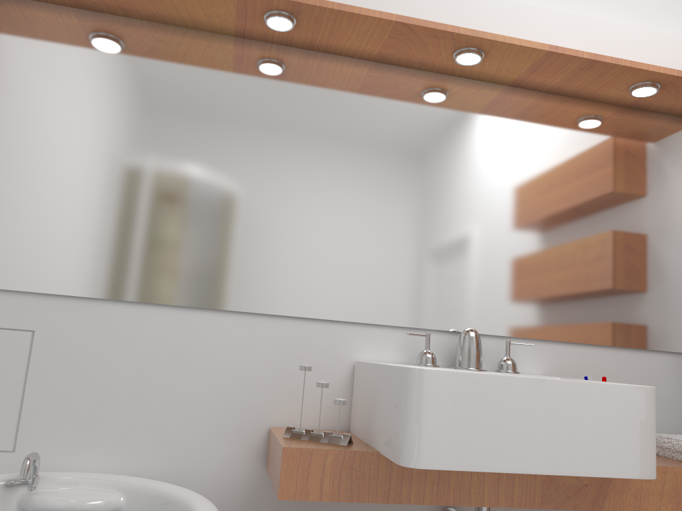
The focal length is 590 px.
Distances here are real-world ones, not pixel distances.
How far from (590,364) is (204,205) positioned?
54.7 inches

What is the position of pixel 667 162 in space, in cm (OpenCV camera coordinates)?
(121, -35, 219)

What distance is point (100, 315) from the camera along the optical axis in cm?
172

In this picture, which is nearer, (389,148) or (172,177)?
(172,177)

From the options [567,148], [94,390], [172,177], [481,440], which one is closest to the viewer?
[481,440]

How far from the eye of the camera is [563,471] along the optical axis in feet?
4.47

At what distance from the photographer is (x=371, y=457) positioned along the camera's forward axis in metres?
1.46

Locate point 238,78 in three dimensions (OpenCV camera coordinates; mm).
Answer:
(-331, -571, 1901)

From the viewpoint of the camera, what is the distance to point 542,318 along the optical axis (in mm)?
1997

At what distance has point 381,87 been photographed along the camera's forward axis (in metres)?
2.00

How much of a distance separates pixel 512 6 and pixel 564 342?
1152 mm

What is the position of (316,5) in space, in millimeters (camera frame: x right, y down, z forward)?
(-72, -723, 1708)

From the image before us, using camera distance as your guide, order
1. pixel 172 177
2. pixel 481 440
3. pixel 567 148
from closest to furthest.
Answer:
pixel 481 440
pixel 172 177
pixel 567 148

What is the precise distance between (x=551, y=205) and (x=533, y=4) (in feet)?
2.51

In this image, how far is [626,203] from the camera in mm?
2130

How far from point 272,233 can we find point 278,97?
0.45m

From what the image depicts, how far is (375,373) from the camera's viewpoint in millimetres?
1585

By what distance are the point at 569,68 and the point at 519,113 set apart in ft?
0.73

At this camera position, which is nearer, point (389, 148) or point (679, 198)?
point (389, 148)

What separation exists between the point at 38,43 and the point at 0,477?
124cm

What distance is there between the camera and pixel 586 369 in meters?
2.01

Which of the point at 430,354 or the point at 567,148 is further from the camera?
the point at 567,148

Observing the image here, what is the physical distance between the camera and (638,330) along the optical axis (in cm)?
206
